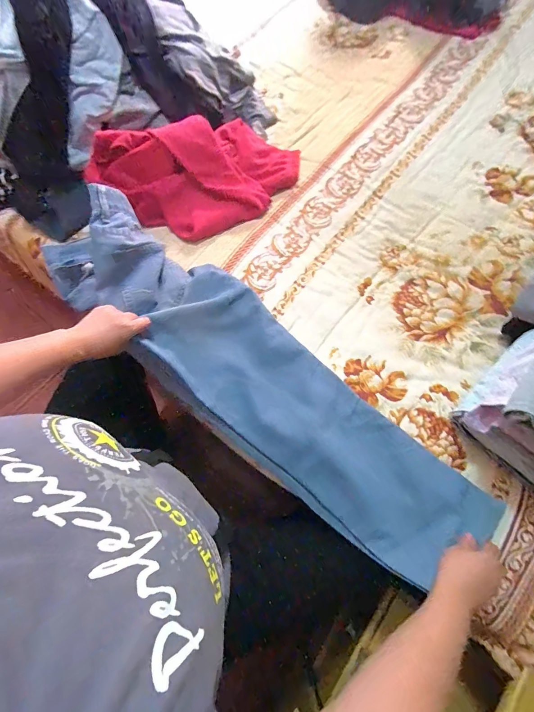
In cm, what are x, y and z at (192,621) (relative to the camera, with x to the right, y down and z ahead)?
(-5.2, 18.7, 24.0)

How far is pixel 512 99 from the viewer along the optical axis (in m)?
0.889

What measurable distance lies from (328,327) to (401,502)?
0.323 m

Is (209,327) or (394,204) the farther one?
(394,204)

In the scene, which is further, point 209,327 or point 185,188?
point 185,188

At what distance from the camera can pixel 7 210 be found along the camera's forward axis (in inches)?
30.04

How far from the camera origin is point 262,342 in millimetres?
607

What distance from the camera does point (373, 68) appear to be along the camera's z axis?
0.951 m

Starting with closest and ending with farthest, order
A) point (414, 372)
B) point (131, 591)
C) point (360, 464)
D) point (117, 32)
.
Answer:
point (131, 591), point (360, 464), point (414, 372), point (117, 32)

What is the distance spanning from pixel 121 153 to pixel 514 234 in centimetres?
83.2

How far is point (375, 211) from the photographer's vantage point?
0.762 m

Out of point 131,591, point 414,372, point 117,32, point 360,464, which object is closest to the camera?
point 131,591

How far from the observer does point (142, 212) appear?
72.6 cm

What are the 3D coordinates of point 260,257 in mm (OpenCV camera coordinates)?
(-13, -202, 702)

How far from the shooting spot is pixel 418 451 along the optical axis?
0.554 meters

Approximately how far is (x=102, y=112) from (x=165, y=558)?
0.829m

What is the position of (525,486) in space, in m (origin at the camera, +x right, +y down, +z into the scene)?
(0.401, 0.202, 0.529)

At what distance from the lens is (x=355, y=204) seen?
768 mm

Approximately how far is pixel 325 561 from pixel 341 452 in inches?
6.54

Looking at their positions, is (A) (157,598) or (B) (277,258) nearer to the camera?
(A) (157,598)

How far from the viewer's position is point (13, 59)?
0.619 m

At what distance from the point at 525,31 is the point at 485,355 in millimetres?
1056

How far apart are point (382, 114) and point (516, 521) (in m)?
0.937
